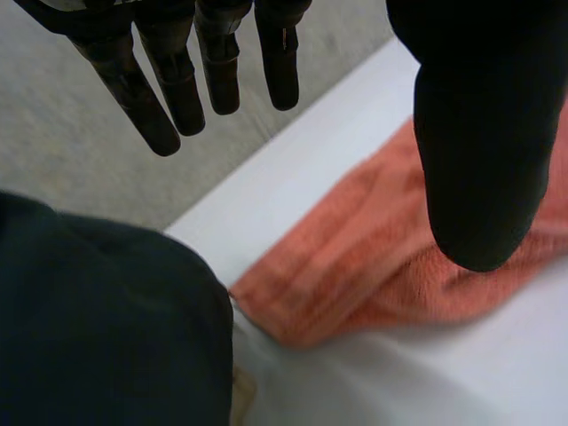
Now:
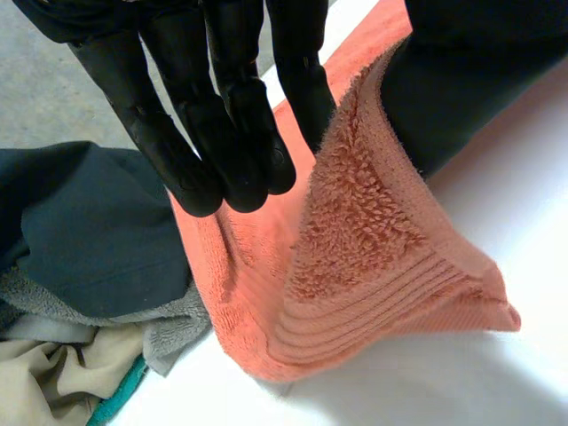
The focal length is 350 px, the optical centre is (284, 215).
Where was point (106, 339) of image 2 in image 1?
out of view
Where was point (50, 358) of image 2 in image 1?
out of view
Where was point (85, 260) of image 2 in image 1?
out of view
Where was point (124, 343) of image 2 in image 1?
out of view
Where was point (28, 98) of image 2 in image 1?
out of view
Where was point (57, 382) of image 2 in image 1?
out of view
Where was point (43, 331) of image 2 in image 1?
out of view
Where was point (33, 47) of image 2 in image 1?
out of view
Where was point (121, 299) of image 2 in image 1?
out of view
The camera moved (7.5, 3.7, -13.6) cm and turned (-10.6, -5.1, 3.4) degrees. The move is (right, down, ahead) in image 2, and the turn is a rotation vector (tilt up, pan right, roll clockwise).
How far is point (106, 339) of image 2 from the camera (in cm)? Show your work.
Match in image 1: out of view, so can't triangulate
Estimated depth ≈ 29.6 cm
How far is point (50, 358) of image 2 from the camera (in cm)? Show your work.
Match in image 1: out of view, so can't triangulate
Estimated depth ≈ 27.9 cm
